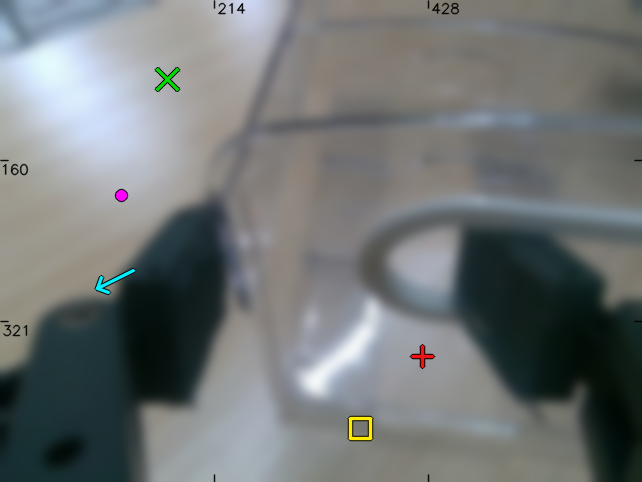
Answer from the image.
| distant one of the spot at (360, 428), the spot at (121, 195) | spot at (121, 195) |
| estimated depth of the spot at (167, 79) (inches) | 14 |
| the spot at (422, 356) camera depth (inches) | 8 |
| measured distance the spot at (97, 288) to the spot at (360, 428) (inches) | 6 |
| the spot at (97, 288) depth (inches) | 9 |
